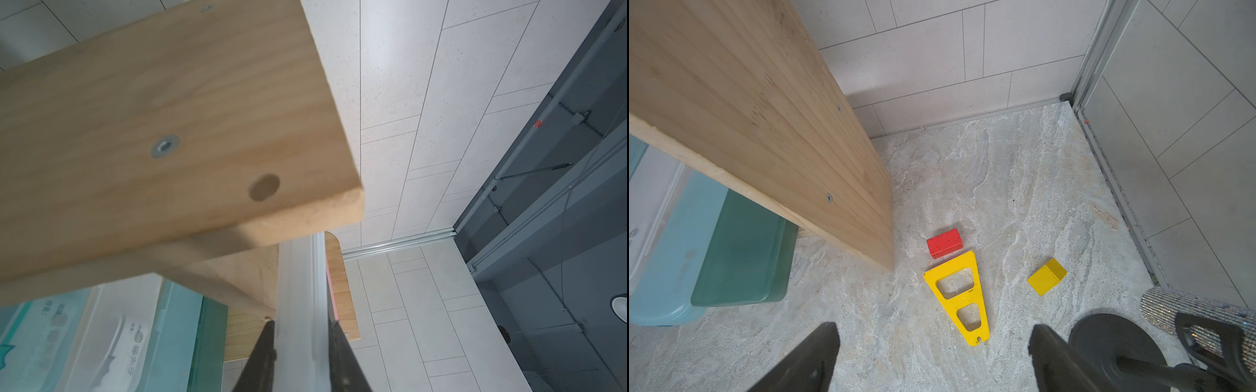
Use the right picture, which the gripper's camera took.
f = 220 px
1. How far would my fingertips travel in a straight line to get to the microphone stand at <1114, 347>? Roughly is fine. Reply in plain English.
The straight-line distance between the gripper tips and the microphone stand at <1114, 347> is 13 inches.
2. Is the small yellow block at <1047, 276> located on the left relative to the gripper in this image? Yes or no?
no
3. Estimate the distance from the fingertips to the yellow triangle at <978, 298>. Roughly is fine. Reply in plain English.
The gap from the gripper tips to the yellow triangle at <978, 298> is around 11 inches.
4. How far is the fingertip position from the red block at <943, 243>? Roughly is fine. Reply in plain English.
The distance separating the red block at <943, 243> from the fingertips is 11 inches.
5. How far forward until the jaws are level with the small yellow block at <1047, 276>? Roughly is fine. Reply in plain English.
The approach depth from the fingertips to the small yellow block at <1047, 276> is about 8 inches.
